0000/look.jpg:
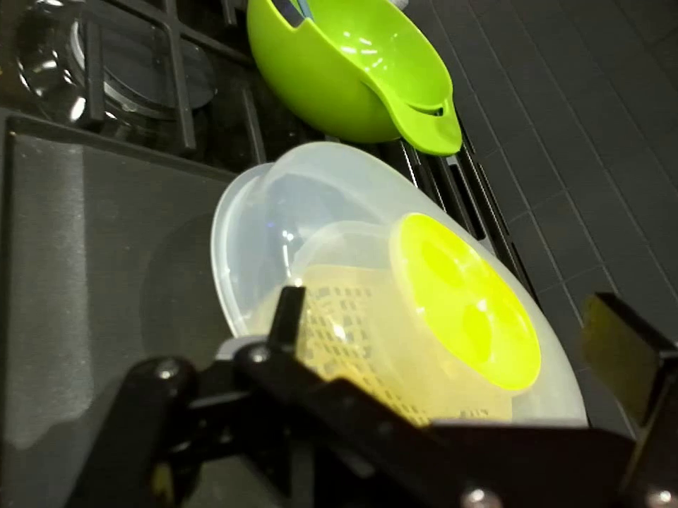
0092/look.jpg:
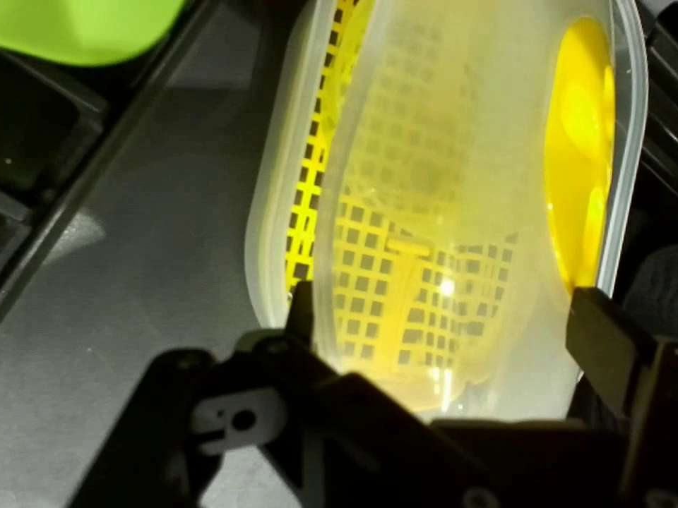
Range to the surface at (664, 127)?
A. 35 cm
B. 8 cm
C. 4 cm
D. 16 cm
A
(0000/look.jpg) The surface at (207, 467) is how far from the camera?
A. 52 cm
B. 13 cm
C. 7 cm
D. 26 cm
D
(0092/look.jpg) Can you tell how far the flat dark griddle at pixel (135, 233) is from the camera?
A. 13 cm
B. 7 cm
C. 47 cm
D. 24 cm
D
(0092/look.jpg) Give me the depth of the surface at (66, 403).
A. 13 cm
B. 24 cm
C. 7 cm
B
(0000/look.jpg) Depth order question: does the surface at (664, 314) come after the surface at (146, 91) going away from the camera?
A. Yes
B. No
A
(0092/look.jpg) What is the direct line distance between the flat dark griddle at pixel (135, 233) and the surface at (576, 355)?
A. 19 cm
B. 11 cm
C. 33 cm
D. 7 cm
A
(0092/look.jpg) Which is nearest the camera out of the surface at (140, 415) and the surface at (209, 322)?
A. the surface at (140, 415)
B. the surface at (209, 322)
A
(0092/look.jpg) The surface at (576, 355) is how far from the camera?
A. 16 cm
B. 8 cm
A
